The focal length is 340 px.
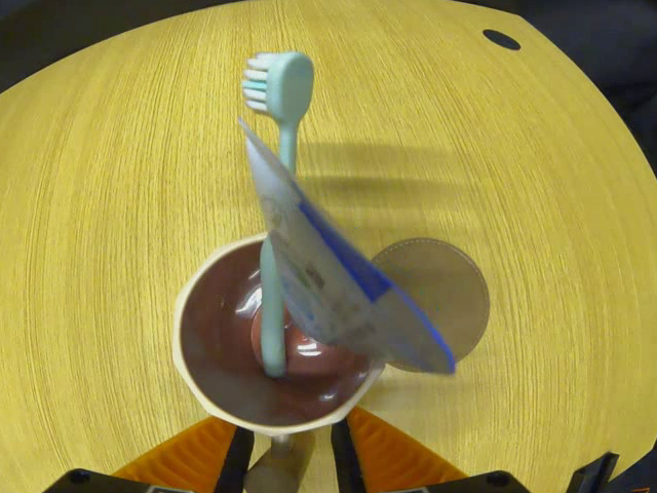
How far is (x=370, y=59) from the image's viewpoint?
9.52 inches

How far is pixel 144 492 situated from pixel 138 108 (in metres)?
0.284

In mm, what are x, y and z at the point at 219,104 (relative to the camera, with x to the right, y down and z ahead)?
(-81, -127, 223)

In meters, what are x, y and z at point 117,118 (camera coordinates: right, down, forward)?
(-0.171, -0.128, 0.214)

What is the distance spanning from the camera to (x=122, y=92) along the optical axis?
0.705ft

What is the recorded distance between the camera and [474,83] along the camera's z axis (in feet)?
0.807

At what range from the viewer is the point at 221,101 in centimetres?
22.3

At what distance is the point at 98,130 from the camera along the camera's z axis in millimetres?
211

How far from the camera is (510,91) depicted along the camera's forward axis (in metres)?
0.248

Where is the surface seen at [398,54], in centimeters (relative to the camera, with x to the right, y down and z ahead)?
(6.6, -19.7, 24.5)

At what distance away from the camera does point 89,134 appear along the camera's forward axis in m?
0.210

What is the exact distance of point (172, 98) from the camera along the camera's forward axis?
0.220 metres

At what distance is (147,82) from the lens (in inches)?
8.60
